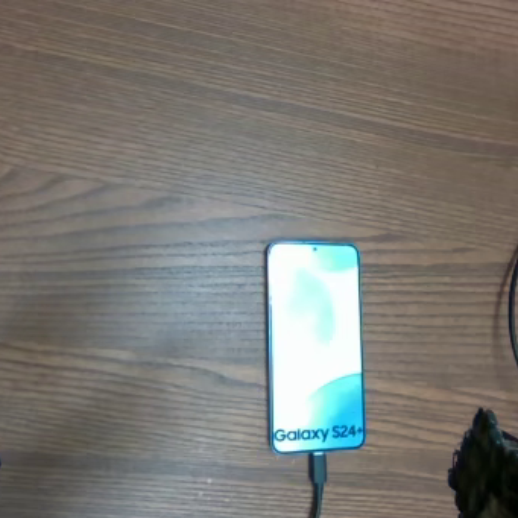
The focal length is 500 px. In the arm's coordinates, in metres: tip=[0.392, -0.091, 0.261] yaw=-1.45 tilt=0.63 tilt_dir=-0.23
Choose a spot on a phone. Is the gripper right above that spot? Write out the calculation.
Phone: at (318, 423)
Where the gripper would land: (140, 368)
Error right in the image ~ 0.131 m
Error up in the image ~ -0.040 m
Image right, in the arm's axes = (cos(yaw), sin(yaw)) = (cos(-1.45), sin(-1.45)) = (0.121, -0.993)
Image up, in the arm's axes = (-sin(yaw), cos(yaw)) = (0.993, 0.121)
Move = error right * image right + error up * image up = 0.131 * (0.121, -0.993) + (-0.040) * (0.993, 0.121) = (-0.024, -0.135) m
New position = tip + move = (0.392, -0.091) + (-0.024, -0.135) = (0.368, -0.226) m
Length of the move = sqrt((-0.024)**2 + (-0.135)**2) = 0.137 m
Lined up (within 0.02 m)? 0.137 >= 0.02, so no
